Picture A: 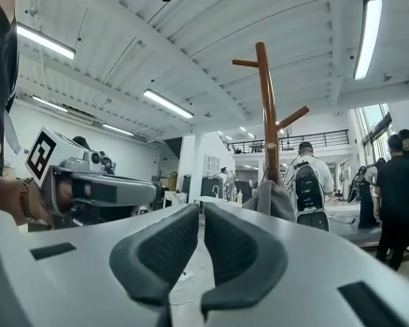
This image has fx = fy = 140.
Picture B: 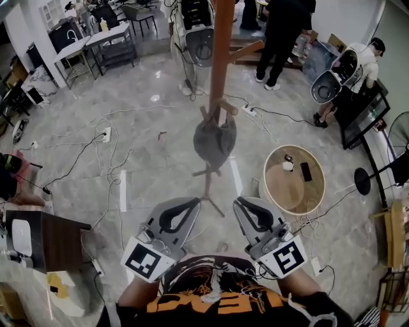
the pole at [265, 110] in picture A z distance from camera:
0.3 m.
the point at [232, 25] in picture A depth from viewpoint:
1.1 m.
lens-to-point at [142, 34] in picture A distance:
1.2 m.
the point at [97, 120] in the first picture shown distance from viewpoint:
4.2 m.
